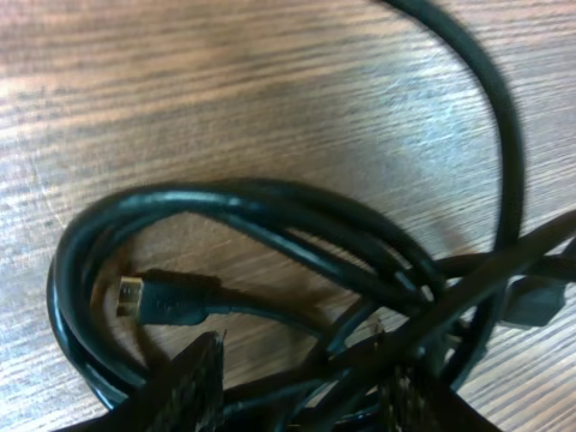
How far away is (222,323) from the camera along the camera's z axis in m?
0.135

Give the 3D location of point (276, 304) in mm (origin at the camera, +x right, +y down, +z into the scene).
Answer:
(-4, 31, 138)

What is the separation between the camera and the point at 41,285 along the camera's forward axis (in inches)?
4.52

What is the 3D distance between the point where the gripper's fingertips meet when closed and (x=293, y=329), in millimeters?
50

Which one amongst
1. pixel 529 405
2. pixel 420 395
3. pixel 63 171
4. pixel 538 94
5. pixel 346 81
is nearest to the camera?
pixel 420 395

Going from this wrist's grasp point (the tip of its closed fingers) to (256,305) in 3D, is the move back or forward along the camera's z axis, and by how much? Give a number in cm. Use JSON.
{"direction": "forward", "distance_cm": 3.9}

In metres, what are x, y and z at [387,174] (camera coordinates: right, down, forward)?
(0.038, -0.016, 0.148)

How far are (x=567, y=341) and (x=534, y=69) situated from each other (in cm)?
14.5

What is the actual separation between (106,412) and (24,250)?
57mm

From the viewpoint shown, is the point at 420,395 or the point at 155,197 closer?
the point at 420,395

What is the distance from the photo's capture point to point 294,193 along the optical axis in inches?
5.11

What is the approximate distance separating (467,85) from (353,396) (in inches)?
5.13

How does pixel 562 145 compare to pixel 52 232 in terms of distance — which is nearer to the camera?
pixel 52 232

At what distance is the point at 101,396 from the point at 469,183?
0.517ft

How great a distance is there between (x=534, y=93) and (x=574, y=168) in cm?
4.7

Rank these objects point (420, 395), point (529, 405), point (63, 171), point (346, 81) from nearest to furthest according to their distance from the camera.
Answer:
point (420, 395) → point (63, 171) → point (346, 81) → point (529, 405)

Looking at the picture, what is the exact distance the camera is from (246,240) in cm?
13.3

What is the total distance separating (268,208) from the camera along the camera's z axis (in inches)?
4.66

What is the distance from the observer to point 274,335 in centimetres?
14.2

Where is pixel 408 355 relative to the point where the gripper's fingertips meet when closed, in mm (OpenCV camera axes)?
(21, -5, -16)

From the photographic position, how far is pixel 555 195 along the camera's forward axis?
182 millimetres

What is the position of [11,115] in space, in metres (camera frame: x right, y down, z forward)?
(-0.074, -0.027, 0.106)

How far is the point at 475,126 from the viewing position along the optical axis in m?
0.159

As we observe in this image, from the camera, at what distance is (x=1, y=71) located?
0.343 feet

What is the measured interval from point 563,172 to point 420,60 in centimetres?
9.8

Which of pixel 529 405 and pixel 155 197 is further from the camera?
pixel 529 405

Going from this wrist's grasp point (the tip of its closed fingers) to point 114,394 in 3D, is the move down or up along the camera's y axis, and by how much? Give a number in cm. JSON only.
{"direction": "down", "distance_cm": 2.1}
